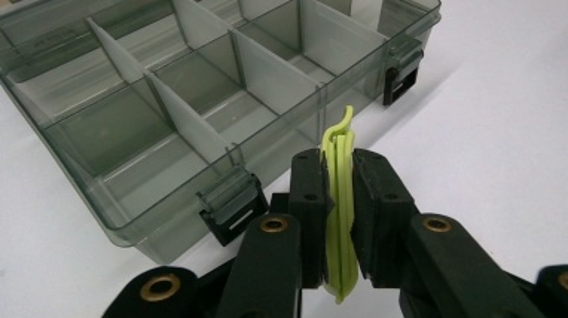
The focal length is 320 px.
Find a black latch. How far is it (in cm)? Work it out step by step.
Location: (235, 202)
Endpoints: (205, 223), (260, 185)
Apparent size = sqrt((260 - 205)**2 + (223 - 185)**2) = 67 px
Actual size ~ 2.6 cm
Distance from the camera = focal length * actual size / apparent size = 320 * 2.6 / 67 = 12.4 cm
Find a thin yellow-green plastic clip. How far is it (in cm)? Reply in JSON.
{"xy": [338, 140], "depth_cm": 9.7}
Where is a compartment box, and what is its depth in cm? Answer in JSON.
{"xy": [208, 101], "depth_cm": 18.2}
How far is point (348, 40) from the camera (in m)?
0.179
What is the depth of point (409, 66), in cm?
17.1
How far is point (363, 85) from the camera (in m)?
0.166
